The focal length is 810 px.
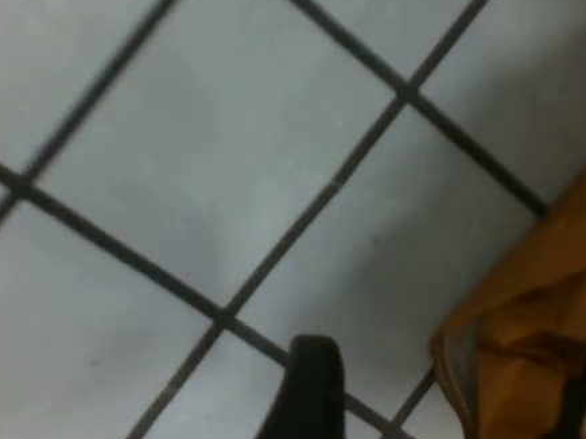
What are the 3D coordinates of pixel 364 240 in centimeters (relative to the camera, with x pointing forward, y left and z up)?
(14.4, -1.3, -0.4)

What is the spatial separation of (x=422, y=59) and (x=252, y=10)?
1.21 inches

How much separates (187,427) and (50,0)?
7.5 cm

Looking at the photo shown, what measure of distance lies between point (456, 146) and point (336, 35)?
30 mm

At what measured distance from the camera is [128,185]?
0.13 metres

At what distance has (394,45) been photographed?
13.6 cm

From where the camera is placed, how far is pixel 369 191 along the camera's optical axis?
0.465ft

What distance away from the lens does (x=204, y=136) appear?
0.430 feet

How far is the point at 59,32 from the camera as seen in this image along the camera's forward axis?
12.1cm

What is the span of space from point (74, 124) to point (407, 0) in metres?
0.06

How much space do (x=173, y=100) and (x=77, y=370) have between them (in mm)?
48

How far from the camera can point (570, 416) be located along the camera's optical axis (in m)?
0.13

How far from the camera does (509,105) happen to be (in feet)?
0.47

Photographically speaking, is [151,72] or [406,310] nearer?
[151,72]

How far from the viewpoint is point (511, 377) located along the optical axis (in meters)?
0.13

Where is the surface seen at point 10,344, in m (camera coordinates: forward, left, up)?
(0.131, 0.046, -0.020)

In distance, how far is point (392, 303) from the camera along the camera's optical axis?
0.15 meters

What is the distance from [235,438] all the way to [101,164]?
5.5 cm

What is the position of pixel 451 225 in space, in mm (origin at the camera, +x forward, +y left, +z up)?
(148, -29, -1)
